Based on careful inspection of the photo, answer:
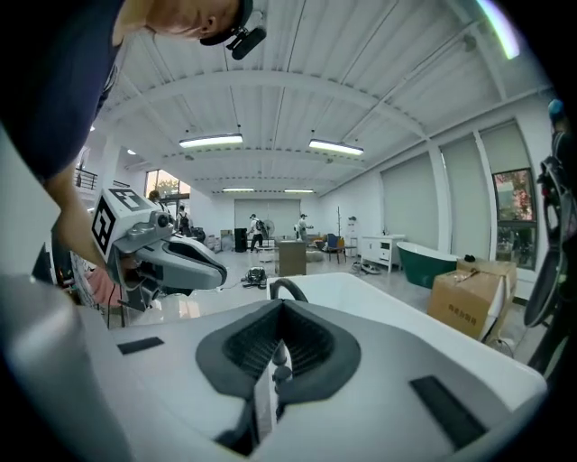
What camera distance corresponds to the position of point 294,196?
16.686 ft

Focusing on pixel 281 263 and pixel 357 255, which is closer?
pixel 281 263

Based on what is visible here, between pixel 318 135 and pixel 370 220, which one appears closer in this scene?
pixel 318 135

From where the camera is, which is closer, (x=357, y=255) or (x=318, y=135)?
(x=318, y=135)

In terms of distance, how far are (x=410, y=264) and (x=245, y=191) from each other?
527.7 cm

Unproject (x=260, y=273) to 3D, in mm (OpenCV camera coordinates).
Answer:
(-461, 758, 2320)

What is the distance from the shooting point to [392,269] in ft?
8.20

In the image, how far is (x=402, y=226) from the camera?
2568 millimetres

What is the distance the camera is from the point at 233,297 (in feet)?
6.01

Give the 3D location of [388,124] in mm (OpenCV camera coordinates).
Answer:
(1906, -2002, 1763)

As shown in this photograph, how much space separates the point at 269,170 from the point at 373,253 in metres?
3.85

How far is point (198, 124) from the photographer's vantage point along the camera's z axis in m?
1.78

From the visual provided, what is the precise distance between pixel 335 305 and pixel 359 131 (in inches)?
120.44

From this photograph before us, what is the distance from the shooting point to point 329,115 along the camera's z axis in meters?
1.84

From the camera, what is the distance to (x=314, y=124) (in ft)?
6.87

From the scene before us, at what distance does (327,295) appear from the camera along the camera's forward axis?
1069 millimetres

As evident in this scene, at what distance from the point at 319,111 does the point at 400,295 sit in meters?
3.08
